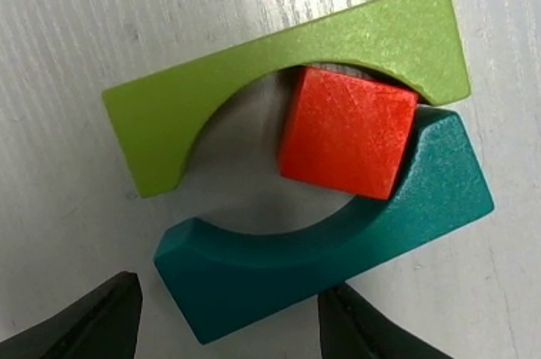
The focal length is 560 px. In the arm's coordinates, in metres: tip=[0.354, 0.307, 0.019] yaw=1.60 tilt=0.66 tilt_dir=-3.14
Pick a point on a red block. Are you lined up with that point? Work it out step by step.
Red block: at (347, 124)
Where the gripper would land, going straight down: (227, 287)
Gap right in the image ≈ 0.026 m
Gap up in the image ≈ 0.044 m
Image right, in the arm's axes = (cos(yaw), sin(yaw)) = (cos(1.60), sin(1.60)) = (-0.029, 1.000)
Image up, in the arm's axes = (-sin(yaw), cos(yaw)) = (-1.000, -0.029)
Move = gap right * image right + gap up * image up = 0.026 * (-0.029, 1.000) + 0.044 * (-1.000, -0.029) = (-0.045, 0.025) m
New position = tip + move = (0.354, 0.307) + (-0.045, 0.025) = (0.309, 0.332) m
Distance to move = sqrt((-0.045)^2 + 0.025^2) = 0.051 m
Lined up (within 0.02 m)? 0.051 >= 0.02, so no
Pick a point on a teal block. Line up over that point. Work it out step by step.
Teal block: at (227, 279)
Where the gripper would land, going straight down: (227, 287)
Gap right in the image ≈ 0.001 m
Gap up in the image ≈ 0.008 m
Image right, in the arm's axes = (cos(yaw), sin(yaw)) = (cos(1.60), sin(1.60)) = (-0.029, 1.000)
Image up, in the arm's axes = (-sin(yaw), cos(yaw)) = (-1.000, -0.029)
Move = gap right * image right + gap up * image up = 0.001 * (-0.029, 1.000) + 0.008 * (-1.000, -0.029) = (-0.008, 0.001) m
New position = tip + move = (0.354, 0.307) + (-0.008, 0.001) = (0.346, 0.308) m
Distance to move = sqrt((-0.008)^2 + 0.001^2) = 0.008 m
Lined up to begin with (within 0.02 m)? 0.008 < 0.02, so yes
